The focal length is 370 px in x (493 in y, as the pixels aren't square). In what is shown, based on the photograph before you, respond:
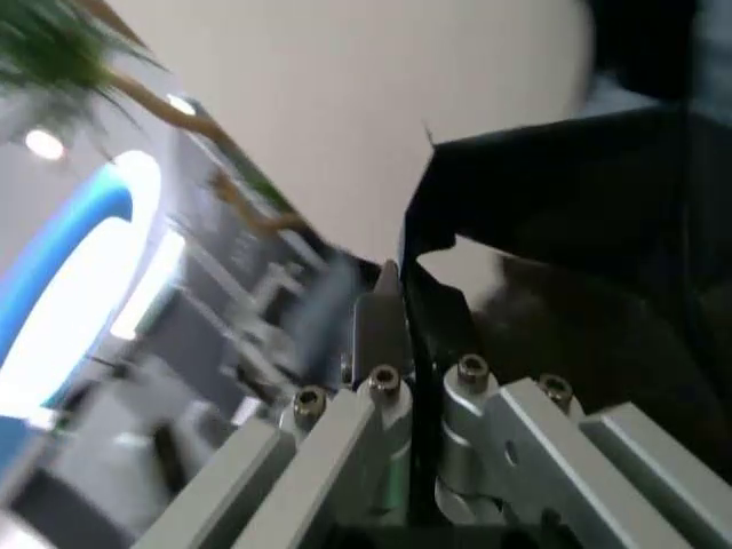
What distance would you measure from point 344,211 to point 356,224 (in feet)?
0.099

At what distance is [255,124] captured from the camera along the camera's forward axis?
0.708 meters

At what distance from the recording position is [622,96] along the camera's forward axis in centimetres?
29.6

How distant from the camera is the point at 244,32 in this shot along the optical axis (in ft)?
1.946

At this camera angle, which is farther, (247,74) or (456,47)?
(247,74)

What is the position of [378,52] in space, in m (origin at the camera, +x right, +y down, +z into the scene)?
(0.023, -0.224, 0.495)

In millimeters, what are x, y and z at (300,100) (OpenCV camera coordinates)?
(-100, -218, 616)

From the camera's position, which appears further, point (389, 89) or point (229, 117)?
point (229, 117)

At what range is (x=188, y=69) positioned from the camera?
0.725 m

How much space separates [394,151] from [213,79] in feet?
1.238

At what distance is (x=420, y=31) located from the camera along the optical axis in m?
0.451

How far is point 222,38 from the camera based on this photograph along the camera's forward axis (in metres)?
0.628

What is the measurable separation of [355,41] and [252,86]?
23.8 centimetres

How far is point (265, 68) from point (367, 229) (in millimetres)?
276

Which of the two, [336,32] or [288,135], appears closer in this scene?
[336,32]

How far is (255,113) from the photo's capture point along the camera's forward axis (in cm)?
69.3

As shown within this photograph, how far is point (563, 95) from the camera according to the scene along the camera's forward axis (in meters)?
0.406

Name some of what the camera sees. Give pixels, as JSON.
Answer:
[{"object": "bag", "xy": [571, 195]}]
